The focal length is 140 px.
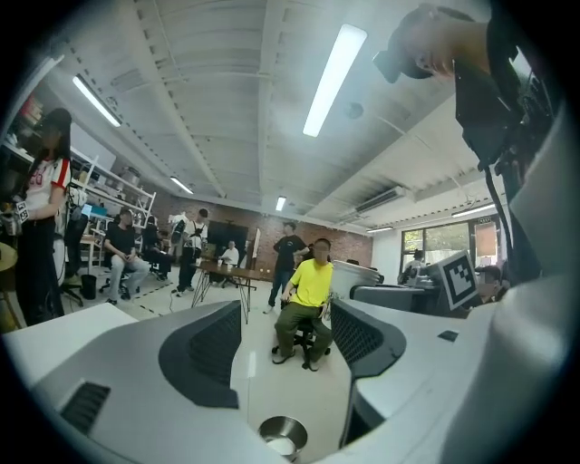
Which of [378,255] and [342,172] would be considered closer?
[342,172]

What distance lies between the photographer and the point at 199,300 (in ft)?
6.703

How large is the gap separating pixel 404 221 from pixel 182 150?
695.2 cm

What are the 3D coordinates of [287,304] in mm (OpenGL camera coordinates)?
(-3, -773, -1346)

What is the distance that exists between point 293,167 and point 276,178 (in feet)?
2.179

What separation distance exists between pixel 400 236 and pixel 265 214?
208.39 inches

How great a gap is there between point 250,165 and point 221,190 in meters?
2.087

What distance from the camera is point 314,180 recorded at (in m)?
3.055

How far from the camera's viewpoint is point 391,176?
7.218 feet

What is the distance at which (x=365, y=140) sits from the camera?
1.634 meters

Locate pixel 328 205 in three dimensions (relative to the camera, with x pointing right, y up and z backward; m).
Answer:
(1.287, 0.824, -4.217)

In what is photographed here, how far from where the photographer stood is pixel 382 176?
2.281m

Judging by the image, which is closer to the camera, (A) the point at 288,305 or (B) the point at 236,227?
(A) the point at 288,305

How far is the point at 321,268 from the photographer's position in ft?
4.645

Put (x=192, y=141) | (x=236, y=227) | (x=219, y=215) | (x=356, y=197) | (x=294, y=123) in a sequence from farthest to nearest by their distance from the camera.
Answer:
(x=219, y=215), (x=236, y=227), (x=356, y=197), (x=192, y=141), (x=294, y=123)

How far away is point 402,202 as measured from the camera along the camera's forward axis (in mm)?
2548

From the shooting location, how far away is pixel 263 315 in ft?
6.914

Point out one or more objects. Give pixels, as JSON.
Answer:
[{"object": "round steel bin", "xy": [283, 437]}]
